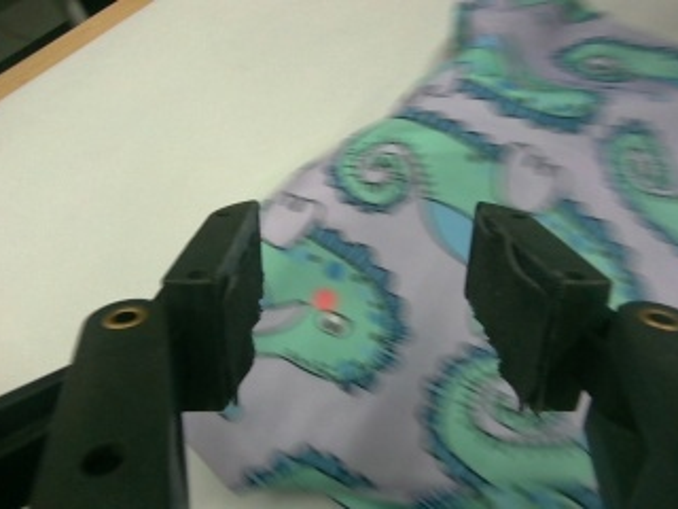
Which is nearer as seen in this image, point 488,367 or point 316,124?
point 488,367

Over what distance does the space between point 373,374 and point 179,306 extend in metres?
0.091

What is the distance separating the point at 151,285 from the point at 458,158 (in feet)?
0.488

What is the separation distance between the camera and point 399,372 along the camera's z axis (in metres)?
0.154

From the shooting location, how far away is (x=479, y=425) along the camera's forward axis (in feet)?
0.462

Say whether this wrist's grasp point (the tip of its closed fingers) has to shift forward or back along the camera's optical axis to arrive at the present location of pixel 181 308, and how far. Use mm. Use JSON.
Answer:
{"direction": "back", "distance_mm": 34}

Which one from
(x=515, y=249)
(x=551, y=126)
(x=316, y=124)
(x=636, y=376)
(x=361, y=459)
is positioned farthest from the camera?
(x=316, y=124)

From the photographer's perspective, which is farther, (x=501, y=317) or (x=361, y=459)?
(x=361, y=459)

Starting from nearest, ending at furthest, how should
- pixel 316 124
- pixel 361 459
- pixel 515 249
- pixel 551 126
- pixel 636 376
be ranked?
pixel 636 376 < pixel 515 249 < pixel 361 459 < pixel 551 126 < pixel 316 124

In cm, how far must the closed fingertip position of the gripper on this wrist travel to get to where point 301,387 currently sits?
6.5

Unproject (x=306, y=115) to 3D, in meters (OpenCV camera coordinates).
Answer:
(-0.019, -0.081, 0.267)

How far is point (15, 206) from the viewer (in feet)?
0.845

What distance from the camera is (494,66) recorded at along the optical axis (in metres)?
0.247

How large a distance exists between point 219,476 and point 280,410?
0.092 feet

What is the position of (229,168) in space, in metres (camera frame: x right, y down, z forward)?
(-0.059, -0.046, 0.248)

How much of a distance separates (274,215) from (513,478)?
129 millimetres

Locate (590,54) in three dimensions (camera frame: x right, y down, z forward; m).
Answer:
(0.135, -0.108, 0.247)

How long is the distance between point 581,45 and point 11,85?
44.7 cm

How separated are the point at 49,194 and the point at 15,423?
0.771ft

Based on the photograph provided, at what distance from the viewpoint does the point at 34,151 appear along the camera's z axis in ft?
0.949

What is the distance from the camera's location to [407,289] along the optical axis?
0.168 m

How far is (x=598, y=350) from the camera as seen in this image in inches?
2.85

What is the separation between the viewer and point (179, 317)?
78mm

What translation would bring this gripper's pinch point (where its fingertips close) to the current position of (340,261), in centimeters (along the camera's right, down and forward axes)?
(-0.8, 0.1, 6.6)

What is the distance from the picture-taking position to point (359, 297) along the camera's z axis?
169mm

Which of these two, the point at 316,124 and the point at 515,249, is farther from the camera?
the point at 316,124

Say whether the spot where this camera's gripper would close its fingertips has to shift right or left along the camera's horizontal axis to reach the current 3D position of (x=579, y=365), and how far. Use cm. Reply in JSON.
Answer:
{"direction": "right", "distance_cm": 3.2}
